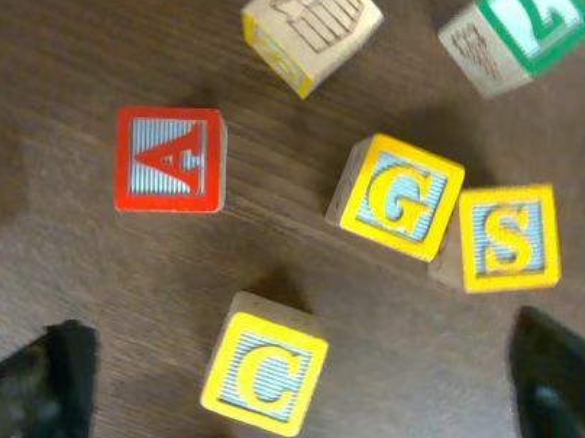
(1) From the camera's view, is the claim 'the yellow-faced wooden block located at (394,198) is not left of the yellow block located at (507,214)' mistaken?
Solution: yes
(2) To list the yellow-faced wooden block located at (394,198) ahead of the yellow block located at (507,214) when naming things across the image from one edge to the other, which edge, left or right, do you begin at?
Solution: left
